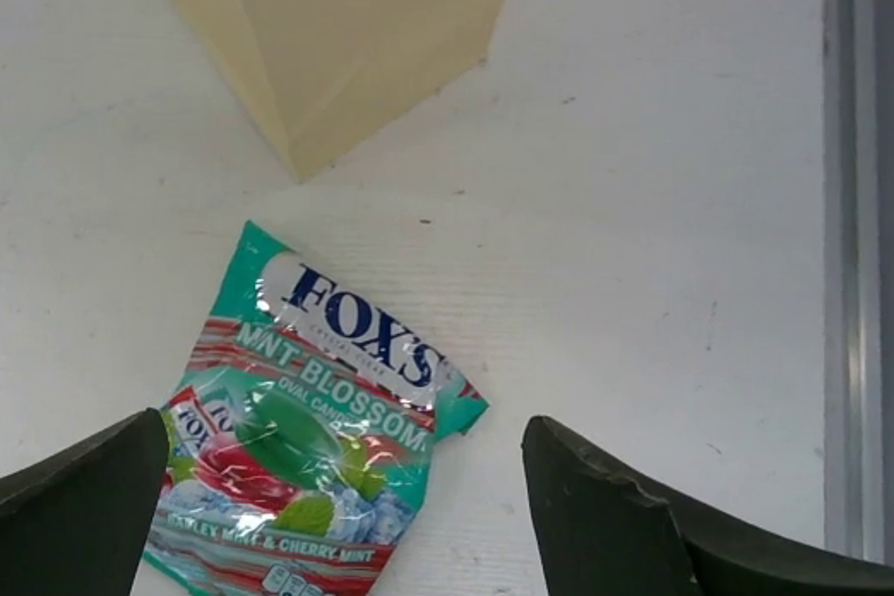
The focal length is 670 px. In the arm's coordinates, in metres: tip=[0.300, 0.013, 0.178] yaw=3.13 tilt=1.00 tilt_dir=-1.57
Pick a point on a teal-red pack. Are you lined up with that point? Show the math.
Teal-red pack: at (312, 441)
Going straight down, the gripper lands at: (359, 432)
Error right in the picture ≈ -0.020 m
Error up in the picture ≈ -0.004 m
Picture right, in the arm's axes = (cos(yaw), sin(yaw)) = (cos(3.13), sin(3.13)) = (-1.000, 0.012)
Picture up, in the arm's axes = (-sin(yaw), cos(yaw)) = (-0.012, -1.000)
Move = error right × picture right + error up × picture up = -0.020 × (-1.000, 0.012) + (-0.004) × (-0.012, -1.000) = (0.020, 0.004) m
Goal = tip + move = (0.300, 0.013) + (0.020, 0.004) = (0.320, 0.017) m
Length of the move = √(0.020² + 0.004²) = 0.02040 m
Lined up (within 0.02 m)? 0.02040 ≥ 0.02, so no
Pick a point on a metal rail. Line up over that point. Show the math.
Metal rail: at (869, 244)
Going straight down, the gripper lands at: (359, 432)
Error right in the picture ≈ 0.240 m
Error up in the picture ≈ 0.092 m
Picture right, in the arm's axes = (cos(yaw), sin(yaw)) = (cos(3.13), sin(3.13)) = (-1.000, 0.012)
Picture up, in the arm's axes = (-sin(yaw), cos(yaw)) = (-0.012, -1.000)
Move = error right × picture right + error up × picture up = 0.240 × (-1.000, 0.012) + 0.092 × (-0.012, -1.000) = (-0.241, -0.089) m
Goal = tip + move = (0.300, 0.013) + (-0.241, -0.089) = (0.059, -0.076) m
Length of the move = √((-0.241)² + (-0.089)²) = 0.257 m
Already lined up (within 0.02 m)? 0.257 ≥ 0.02, so no
